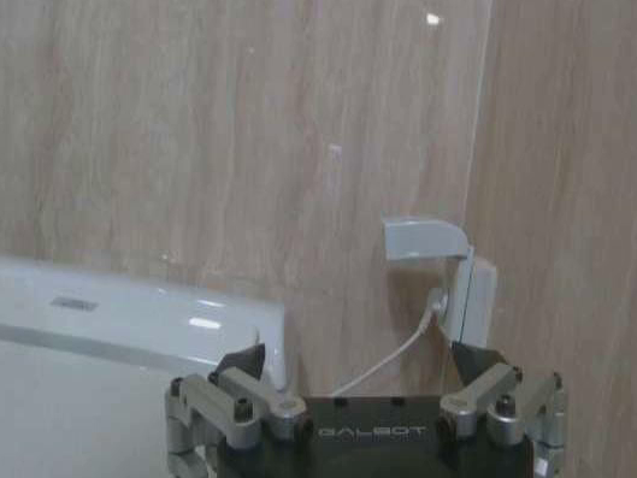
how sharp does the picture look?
it's a bit soft and grainy, with not much fine detail.
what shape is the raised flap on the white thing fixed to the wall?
curved, with a rounded bend
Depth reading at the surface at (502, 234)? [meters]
0.504 meters
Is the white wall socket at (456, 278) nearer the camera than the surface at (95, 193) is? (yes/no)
yes
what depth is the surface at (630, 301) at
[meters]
0.308 meters
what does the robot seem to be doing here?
it's not clear, but its open gripper is near a wall fitting and a smooth white fixture.
